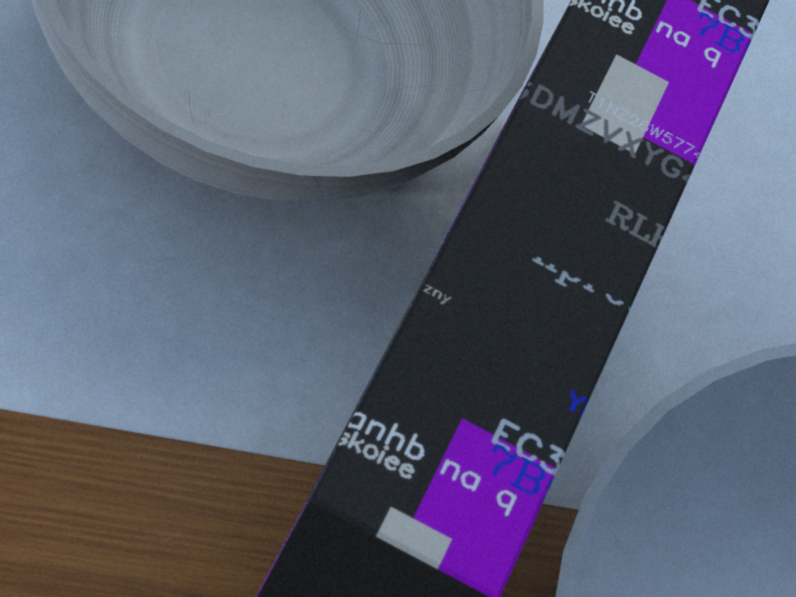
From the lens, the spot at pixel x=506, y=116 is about 60.7 cm away.
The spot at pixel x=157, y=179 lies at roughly 56.8 cm from the camera.
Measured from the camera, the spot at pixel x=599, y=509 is 50.8 cm away.
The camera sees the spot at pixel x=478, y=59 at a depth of 58.4 cm.
